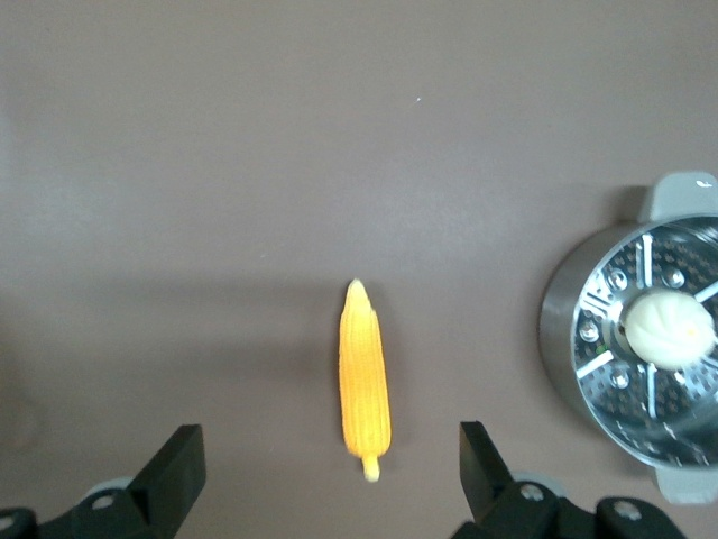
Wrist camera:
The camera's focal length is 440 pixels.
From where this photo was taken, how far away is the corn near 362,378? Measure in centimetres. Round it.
Maybe 43 cm.

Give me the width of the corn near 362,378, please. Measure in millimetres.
roughly 45 mm

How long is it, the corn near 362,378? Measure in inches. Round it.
8 in end to end.

